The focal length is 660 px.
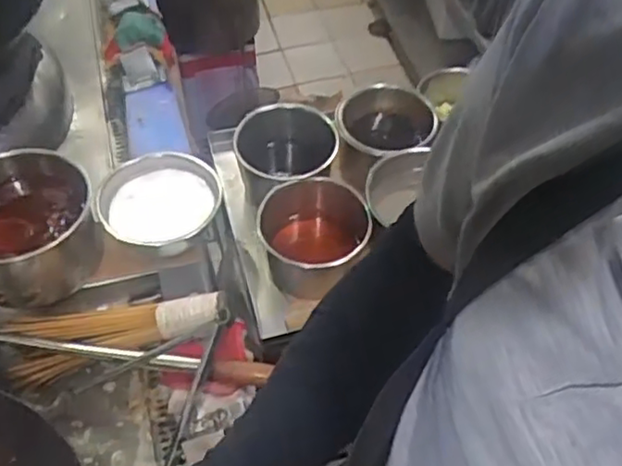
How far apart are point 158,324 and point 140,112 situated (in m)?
0.444

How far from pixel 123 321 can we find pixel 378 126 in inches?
19.32

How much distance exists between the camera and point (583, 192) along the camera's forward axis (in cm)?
27.8

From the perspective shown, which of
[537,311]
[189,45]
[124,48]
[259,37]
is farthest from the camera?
[259,37]

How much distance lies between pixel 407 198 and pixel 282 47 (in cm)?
128.8

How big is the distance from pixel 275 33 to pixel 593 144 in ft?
6.554

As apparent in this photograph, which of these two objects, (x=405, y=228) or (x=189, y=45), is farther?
(x=189, y=45)

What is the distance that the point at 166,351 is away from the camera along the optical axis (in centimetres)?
81.2

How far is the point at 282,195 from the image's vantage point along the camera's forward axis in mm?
932

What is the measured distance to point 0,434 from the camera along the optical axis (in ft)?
2.303

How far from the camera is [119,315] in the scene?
2.762 ft

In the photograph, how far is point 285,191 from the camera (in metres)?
0.933

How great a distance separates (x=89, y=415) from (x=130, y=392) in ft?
0.206

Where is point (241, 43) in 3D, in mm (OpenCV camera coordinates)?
(-199, -538, 1880)

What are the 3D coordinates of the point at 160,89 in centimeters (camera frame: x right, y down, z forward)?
(-25.8, -24.7, 113.4)

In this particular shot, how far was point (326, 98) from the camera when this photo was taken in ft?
7.150

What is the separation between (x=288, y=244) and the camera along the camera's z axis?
39.70 inches

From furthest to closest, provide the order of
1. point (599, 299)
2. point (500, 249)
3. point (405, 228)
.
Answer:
point (405, 228)
point (500, 249)
point (599, 299)

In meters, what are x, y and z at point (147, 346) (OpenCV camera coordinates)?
(-0.205, 0.142, 0.830)

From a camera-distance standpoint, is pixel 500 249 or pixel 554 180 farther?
pixel 500 249

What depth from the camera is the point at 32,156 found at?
0.905m

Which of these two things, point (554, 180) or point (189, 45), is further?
point (189, 45)

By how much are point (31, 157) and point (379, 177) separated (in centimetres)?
48.1
